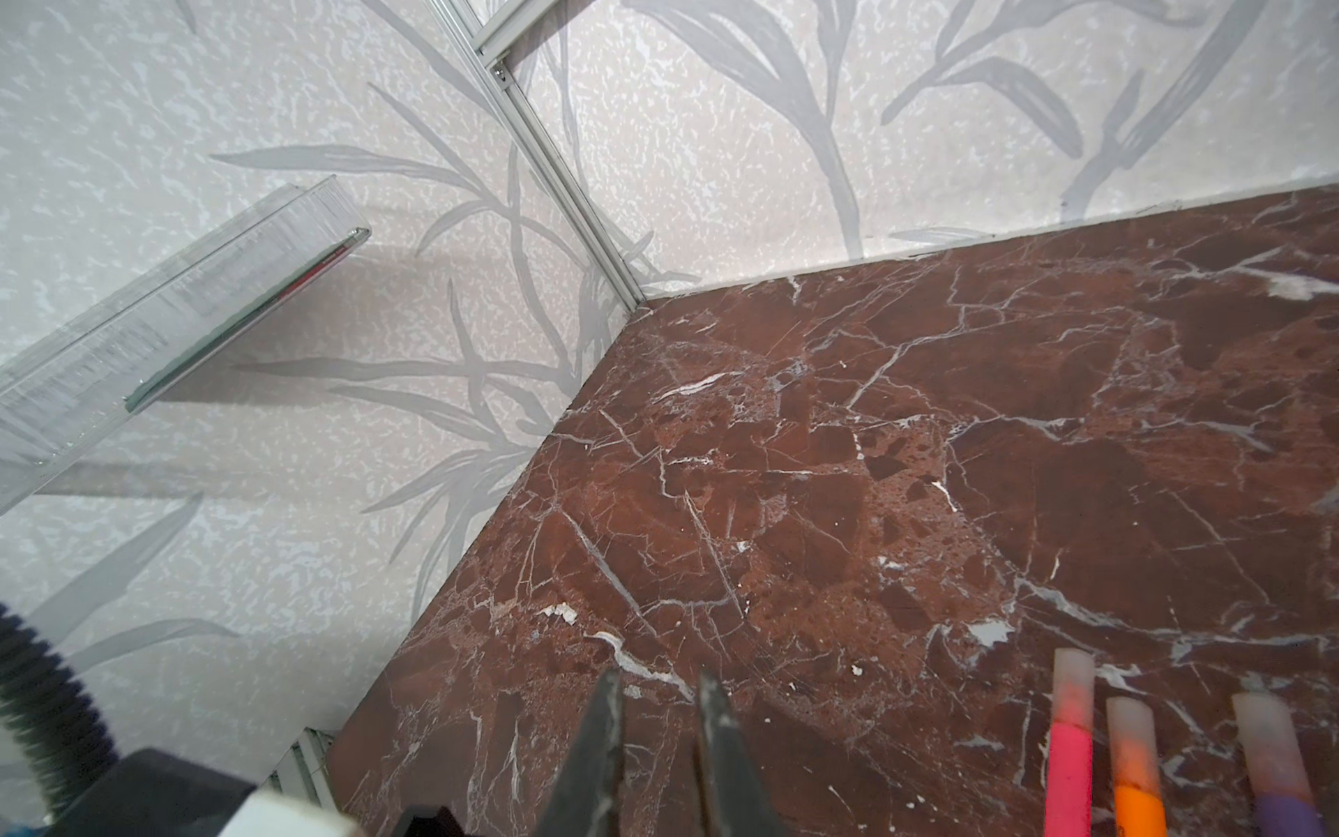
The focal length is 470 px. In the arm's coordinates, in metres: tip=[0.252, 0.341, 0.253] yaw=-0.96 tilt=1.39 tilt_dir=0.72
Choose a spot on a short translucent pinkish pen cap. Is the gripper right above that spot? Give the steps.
Short translucent pinkish pen cap: at (1071, 687)
Spot straight below the gripper: (646, 691)
Gap right in the picture ≈ 0.106 m
Gap up in the picture ≈ 0.060 m
Picture right, in the arm's axes = (cos(yaw), sin(yaw)) = (cos(-0.96), sin(-0.96)) = (0.574, -0.819)
Picture up, in the arm's axes = (-sin(yaw), cos(yaw)) = (0.819, 0.574)
Move = gap right · picture right + gap up · picture up = 0.106 · (0.574, -0.819) + 0.060 · (0.819, 0.574) = (0.110, -0.052) m
New position = tip + move = (0.252, 0.341) + (0.110, -0.052) = (0.362, 0.289) m
Length of the move = √(0.110² + (-0.052)²) = 0.122 m
Lined up (within 0.02 m)? 0.122 ≥ 0.02, so no
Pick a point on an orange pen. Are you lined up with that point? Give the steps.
Orange pen: at (1127, 710)
Spot straight below the gripper: (646, 691)
Gap right in the picture ≈ 0.121 m
Gap up in the picture ≈ 0.047 m, ignoring height (the point only appears below the landing spot because of the viewpoint)
Picture right, in the arm's axes = (cos(yaw), sin(yaw)) = (cos(-0.96), sin(-0.96)) = (0.574, -0.819)
Picture up, in the arm's axes = (-sin(yaw), cos(yaw)) = (0.819, 0.574)
Move = gap right · picture right + gap up · picture up = 0.121 · (0.574, -0.819) + 0.047 · (0.819, 0.574) = (0.108, -0.072) m
New position = tip + move = (0.252, 0.341) + (0.108, -0.072) = (0.360, 0.269) m
Length of the move = √(0.108² + (-0.072)²) = 0.130 m
Lined up (within 0.02 m)? 0.130 ≥ 0.02, so no
